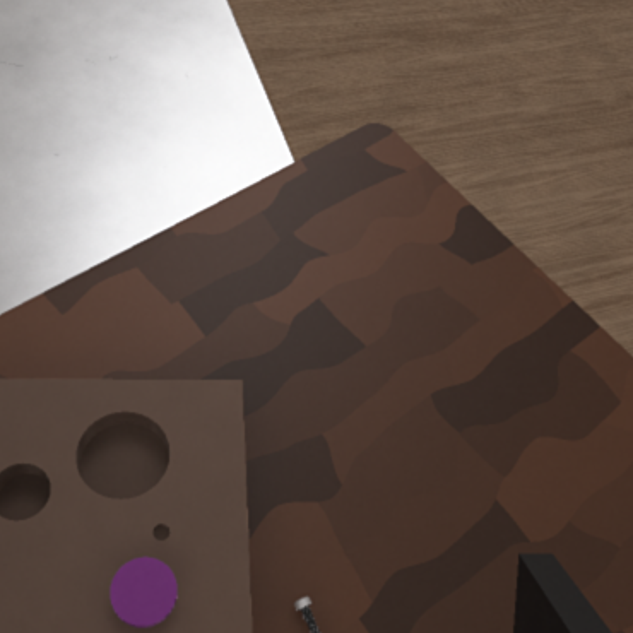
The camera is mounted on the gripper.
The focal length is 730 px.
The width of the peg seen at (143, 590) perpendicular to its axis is 1.1 inches.
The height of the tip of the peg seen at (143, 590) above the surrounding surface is 0.3 inches.
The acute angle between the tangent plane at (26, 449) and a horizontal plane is 0 degrees.
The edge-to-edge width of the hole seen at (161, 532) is 0.3 inches.
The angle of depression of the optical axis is 57 degrees.
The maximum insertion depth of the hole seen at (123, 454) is 0.6 inches.
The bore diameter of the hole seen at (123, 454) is 1.8 inches.
